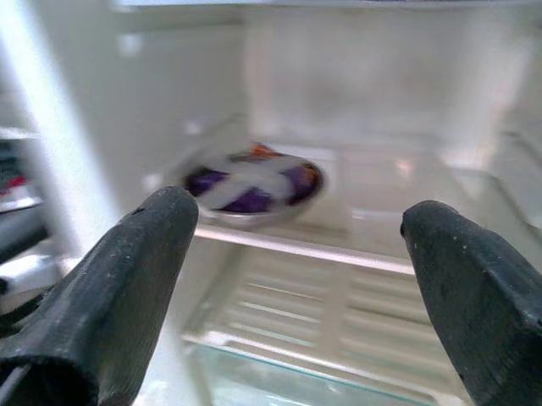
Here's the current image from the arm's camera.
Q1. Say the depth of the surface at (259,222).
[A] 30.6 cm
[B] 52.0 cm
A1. A

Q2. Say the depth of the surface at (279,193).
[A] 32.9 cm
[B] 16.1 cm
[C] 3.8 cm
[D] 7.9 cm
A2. A

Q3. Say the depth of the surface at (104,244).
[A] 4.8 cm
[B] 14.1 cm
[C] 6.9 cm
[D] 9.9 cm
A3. C

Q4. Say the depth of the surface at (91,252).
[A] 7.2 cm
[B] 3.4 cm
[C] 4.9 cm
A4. A

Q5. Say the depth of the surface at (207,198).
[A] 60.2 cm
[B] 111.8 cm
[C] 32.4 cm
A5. C

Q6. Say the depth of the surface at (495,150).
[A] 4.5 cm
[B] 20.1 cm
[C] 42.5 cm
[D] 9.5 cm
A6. C

